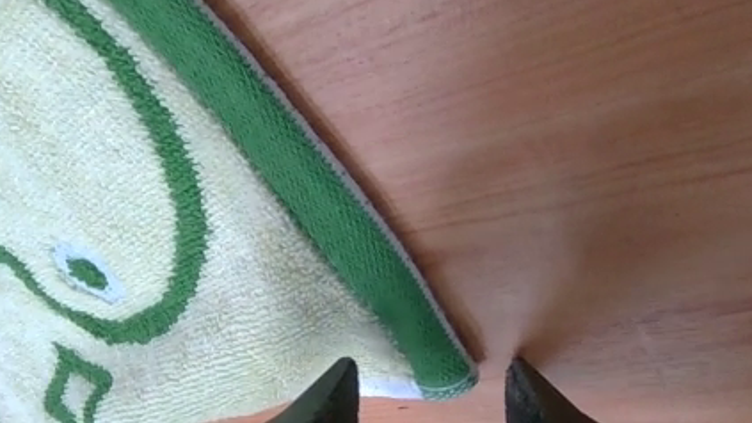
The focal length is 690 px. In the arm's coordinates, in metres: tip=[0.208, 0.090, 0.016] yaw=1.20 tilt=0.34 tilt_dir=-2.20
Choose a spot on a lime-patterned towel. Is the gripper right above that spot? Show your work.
Lime-patterned towel: at (128, 249)
Where the gripper would land: (434, 373)
Offset right in the picture ≈ -0.075 m
Offset up in the picture ≈ 0.014 m
Picture right, in the arm's axes = (cos(yaw), sin(yaw)) = (cos(1.20), sin(1.20)) = (0.362, 0.932)
Picture up, in the arm's axes = (-sin(yaw), cos(yaw)) = (-0.932, 0.362)
Move = offset right × picture right + offset up × picture up = -0.075 × (0.362, 0.932) + 0.014 × (-0.932, 0.362) = (-0.040, -0.065) m
New position = tip + move = (0.208, 0.090) + (-0.040, -0.065) = (0.168, 0.025) m
Distance to move = √((-0.040)² + (-0.065)²) = 0.076 m
Lined up (within 0.02 m)? 0.076 ≥ 0.02, so no
